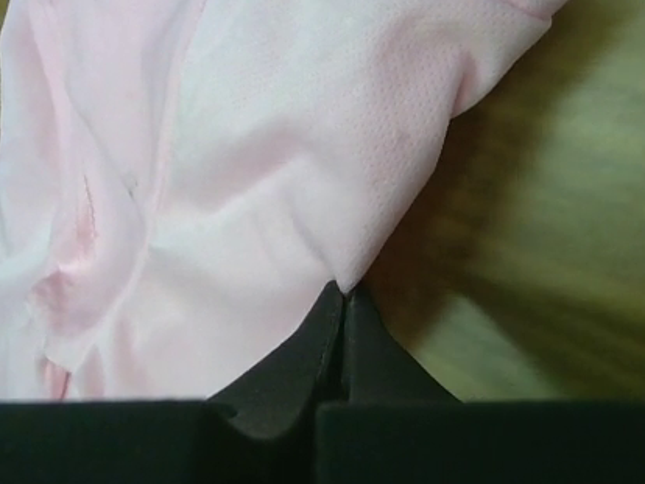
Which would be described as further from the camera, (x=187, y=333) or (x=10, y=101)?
(x=10, y=101)

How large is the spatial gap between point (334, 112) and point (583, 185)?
5.8cm

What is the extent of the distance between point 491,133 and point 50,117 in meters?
0.195

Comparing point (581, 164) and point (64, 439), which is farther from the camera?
point (581, 164)

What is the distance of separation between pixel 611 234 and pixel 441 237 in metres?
0.043

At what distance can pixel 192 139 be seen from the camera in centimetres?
17.6

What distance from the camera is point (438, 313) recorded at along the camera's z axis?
162 millimetres

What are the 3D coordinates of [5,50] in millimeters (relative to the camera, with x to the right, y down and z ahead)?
(-133, -81, 263)

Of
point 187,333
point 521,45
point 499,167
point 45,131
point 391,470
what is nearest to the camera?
point 391,470

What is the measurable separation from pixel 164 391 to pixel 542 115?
15.8cm

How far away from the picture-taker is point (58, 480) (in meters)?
0.033

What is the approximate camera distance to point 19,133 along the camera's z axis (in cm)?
27.3

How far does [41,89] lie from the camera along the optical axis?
0.260m

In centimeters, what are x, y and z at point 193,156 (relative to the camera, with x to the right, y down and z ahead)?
(-3.7, -2.5, 17.8)

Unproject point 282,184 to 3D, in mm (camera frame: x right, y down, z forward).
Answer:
(-10, -15, 157)

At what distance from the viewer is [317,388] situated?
8.6 cm

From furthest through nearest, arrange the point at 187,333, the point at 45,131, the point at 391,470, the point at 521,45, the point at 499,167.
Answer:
the point at 45,131 > the point at 187,333 > the point at 499,167 > the point at 521,45 > the point at 391,470

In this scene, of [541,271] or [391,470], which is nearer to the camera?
[391,470]

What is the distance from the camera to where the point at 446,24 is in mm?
122

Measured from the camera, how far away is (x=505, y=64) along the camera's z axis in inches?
4.87

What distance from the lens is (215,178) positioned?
17.4cm

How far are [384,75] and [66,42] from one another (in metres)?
0.159

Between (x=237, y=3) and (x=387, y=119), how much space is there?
0.062m
